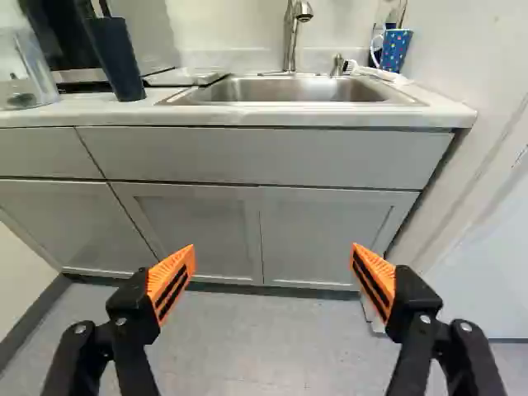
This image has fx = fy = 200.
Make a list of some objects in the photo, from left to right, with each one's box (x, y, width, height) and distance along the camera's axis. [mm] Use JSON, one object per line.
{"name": "gray cabinet", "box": [0, 180, 157, 96], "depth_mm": 756}
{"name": "black microwave", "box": [18, 0, 159, 83], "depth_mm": 496}
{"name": "gray cabinet", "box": [112, 183, 150, 102], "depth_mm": 674}
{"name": "stainless steel sink", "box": [158, 76, 261, 30], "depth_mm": 810}
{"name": "gray cabinet", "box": [259, 187, 159, 103], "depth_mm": 676}
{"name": "metal faucet", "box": [283, 0, 31, 73], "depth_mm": 559}
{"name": "blue patterned cup", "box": [380, 29, 33, 44], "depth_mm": 652}

